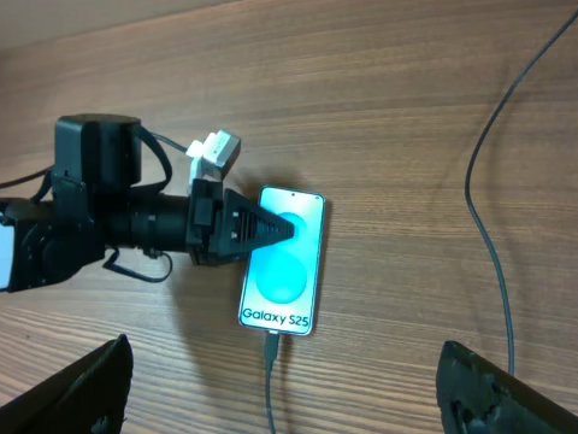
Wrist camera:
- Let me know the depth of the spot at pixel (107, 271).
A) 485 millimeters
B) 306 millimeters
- A
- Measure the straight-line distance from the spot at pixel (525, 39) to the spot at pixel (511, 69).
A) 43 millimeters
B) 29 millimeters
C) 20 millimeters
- A
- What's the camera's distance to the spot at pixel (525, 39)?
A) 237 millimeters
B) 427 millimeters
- B
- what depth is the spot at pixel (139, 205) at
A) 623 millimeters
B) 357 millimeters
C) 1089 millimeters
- B
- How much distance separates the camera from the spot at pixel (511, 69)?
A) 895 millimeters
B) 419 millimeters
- B
